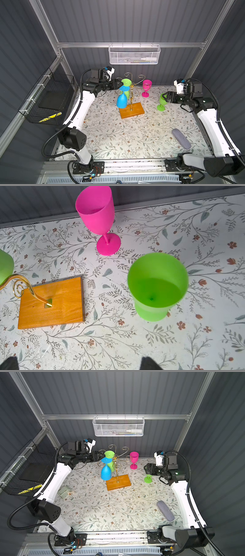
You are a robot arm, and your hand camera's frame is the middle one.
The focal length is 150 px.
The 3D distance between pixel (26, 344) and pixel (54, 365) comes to 4 inches.
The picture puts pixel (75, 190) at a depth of 19 inches.
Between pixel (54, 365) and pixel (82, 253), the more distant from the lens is pixel (82, 253).
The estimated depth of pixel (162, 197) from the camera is 21 inches.
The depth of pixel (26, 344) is 15 inches.
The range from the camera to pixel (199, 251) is 17 inches.
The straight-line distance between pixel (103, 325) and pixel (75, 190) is 16 inches.
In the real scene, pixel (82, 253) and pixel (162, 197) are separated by 12 inches, point to point.
